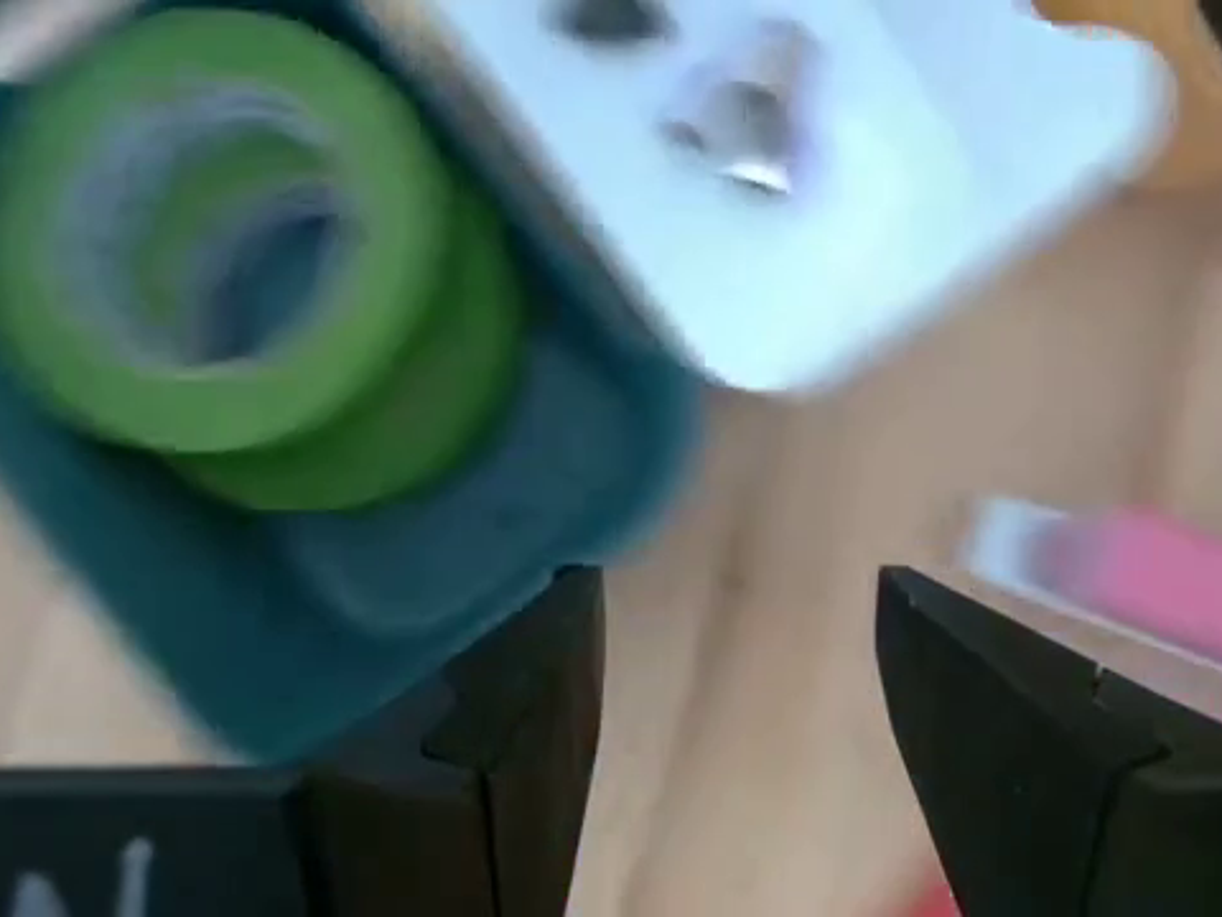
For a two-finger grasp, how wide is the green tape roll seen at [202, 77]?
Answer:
0.122m
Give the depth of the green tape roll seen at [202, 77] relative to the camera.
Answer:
0.220m
